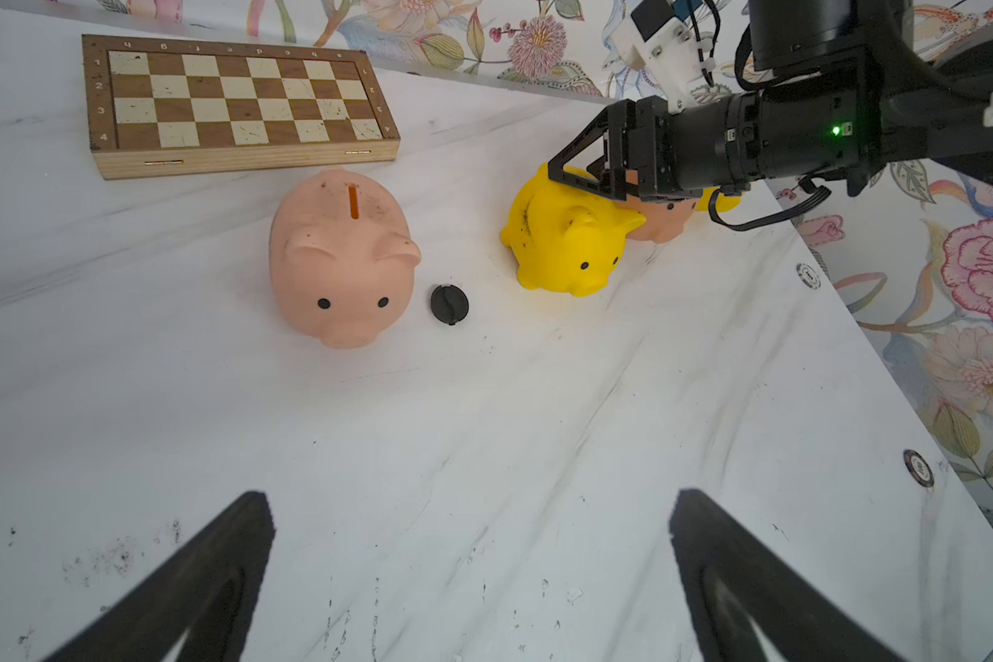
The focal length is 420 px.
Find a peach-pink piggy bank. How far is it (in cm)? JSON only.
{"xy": [340, 258], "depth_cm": 25.1}
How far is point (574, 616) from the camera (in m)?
0.30
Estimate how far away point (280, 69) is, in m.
0.40
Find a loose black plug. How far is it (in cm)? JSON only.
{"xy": [449, 305], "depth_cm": 37.4}
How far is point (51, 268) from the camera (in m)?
0.28
